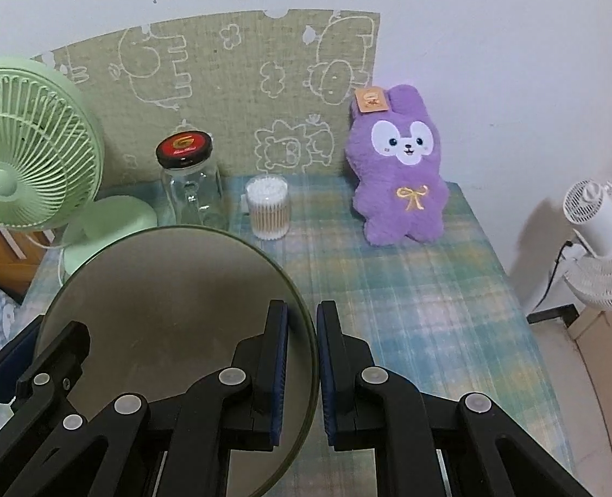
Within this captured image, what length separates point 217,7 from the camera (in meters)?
0.34

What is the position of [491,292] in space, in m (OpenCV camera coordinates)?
(0.247, 0.062, 0.396)

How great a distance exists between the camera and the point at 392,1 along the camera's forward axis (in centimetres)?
34.4

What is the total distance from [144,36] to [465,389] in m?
0.59

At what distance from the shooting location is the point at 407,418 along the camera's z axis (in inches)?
2.50

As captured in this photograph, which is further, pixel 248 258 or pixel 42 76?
pixel 42 76

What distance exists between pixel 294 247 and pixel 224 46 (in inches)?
11.53

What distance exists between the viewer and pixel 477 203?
0.62m

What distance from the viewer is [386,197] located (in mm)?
418

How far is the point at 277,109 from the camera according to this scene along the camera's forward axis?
1.510ft

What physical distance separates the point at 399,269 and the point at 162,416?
39.0 cm

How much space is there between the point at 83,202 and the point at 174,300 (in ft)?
0.86

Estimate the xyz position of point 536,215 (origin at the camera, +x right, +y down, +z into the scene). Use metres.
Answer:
(0.549, -0.068, 0.657)

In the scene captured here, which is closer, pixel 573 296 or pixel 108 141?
pixel 108 141

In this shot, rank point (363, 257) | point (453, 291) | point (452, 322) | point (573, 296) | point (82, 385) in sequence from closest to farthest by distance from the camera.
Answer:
point (82, 385)
point (452, 322)
point (453, 291)
point (363, 257)
point (573, 296)

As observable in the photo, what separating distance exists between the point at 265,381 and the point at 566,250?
0.68 m

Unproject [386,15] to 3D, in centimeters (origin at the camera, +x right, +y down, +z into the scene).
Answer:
(11.1, -31.0, 36.0)

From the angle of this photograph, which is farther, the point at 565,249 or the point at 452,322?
the point at 565,249

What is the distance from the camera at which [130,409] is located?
64 millimetres

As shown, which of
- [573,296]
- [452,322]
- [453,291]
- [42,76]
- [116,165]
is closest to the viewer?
[42,76]

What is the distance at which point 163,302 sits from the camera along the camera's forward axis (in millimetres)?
149

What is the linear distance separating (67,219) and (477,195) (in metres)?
0.69

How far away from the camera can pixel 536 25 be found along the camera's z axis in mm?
346
